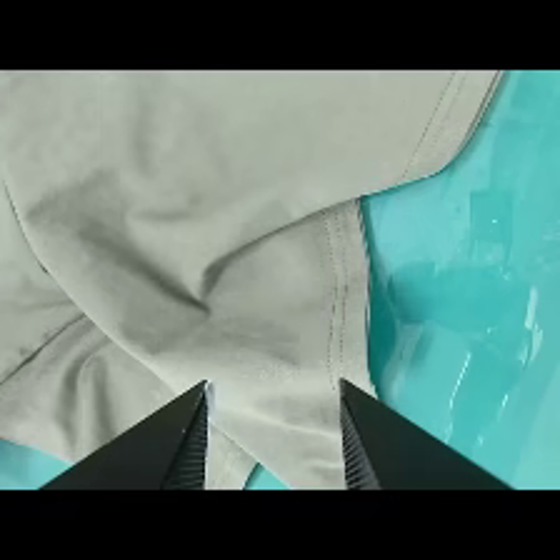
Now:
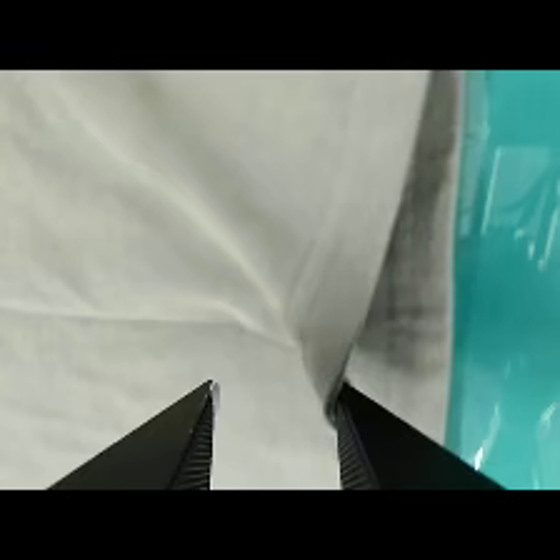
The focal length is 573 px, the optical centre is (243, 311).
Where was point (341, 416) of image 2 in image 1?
on the gripper
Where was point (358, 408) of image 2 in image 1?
on the gripper
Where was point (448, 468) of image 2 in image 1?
on the gripper
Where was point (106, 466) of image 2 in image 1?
on the gripper
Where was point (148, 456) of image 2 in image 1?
on the gripper
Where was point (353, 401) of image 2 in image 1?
on the gripper
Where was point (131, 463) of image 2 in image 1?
on the gripper
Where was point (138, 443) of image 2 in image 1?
on the gripper
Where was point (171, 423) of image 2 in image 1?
on the gripper
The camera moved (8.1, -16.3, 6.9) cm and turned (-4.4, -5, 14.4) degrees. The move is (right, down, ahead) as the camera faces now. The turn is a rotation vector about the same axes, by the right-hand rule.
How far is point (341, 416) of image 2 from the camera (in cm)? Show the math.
In image 1: it moves with the camera, so can't triangulate
Depth ≈ 15.8 cm
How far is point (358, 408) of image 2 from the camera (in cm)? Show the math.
In image 1: it moves with the camera, so can't triangulate
Depth ≈ 14.8 cm
